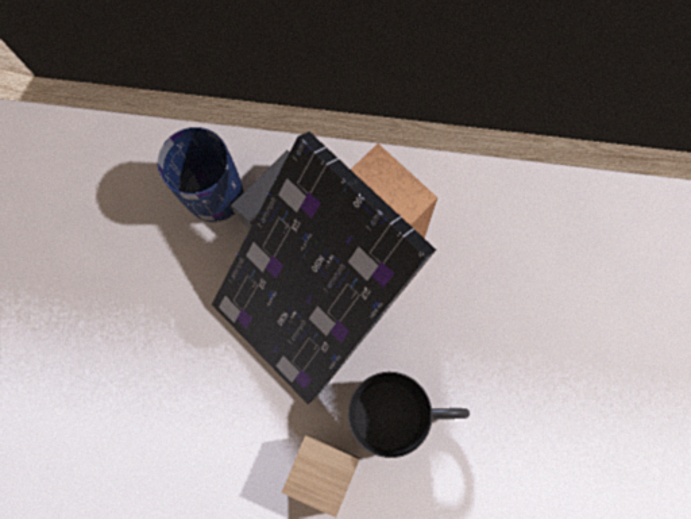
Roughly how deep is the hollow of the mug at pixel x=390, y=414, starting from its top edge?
7.1 cm.

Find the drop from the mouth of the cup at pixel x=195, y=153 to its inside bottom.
9.1 cm.

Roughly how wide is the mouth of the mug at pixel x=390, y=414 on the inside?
7.4 cm.

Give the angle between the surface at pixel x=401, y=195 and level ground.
0 degrees.

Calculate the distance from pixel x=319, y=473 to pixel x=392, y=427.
9.5 cm.

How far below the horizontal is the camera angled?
76 degrees.

